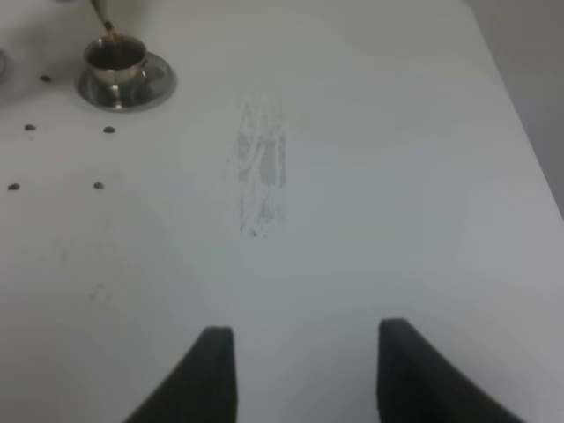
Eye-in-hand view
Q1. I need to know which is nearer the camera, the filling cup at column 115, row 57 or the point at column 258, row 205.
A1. The point at column 258, row 205

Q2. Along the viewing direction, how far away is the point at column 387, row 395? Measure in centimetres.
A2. About 11.0 centimetres

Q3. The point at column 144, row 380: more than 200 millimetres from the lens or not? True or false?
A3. True

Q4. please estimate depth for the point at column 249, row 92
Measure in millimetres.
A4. About 551 millimetres

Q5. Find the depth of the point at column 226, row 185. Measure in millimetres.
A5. About 466 millimetres

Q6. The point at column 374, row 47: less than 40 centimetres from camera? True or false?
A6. False

